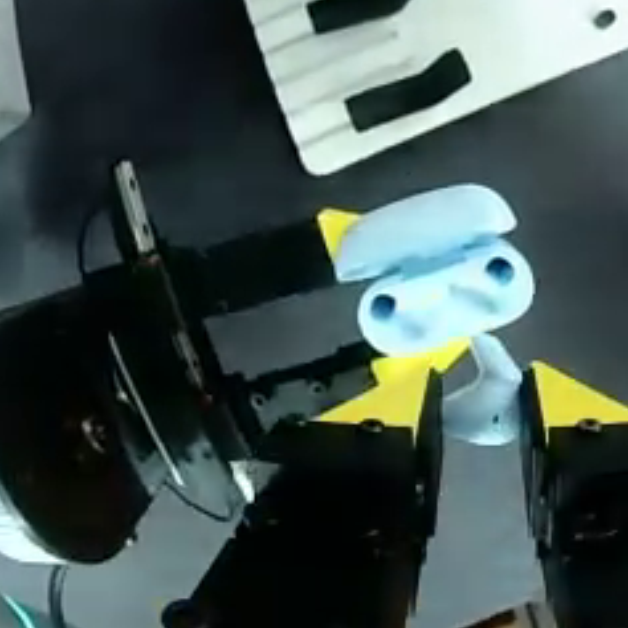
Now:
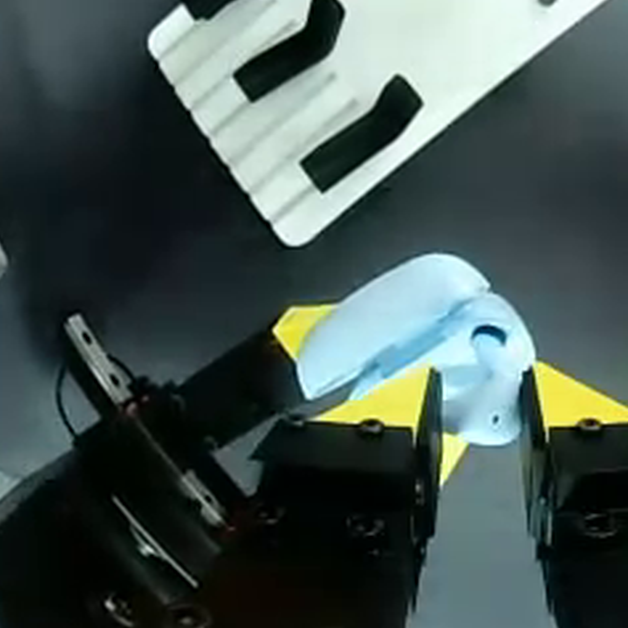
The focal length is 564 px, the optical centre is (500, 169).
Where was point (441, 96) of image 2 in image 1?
[487, 79]
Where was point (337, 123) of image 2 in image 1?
[388, 75]
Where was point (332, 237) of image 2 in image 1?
[354, 175]
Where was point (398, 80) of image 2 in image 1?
[455, 54]
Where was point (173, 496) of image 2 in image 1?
[167, 346]
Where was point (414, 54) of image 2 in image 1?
[474, 35]
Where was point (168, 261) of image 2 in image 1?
[191, 155]
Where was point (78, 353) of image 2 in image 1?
[119, 196]
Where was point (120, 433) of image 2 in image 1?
[138, 278]
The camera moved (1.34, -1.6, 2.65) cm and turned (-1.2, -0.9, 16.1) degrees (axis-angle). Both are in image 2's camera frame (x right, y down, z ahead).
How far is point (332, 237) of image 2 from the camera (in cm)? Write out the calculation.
Same point in image 1: (354, 175)
Lens distortion: too large to triangulate
Depth ≈ 29.5 cm
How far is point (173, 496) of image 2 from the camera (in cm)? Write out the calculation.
Same point in image 1: (167, 346)
Lens distortion: too large to triangulate
Depth ≈ 11.9 cm
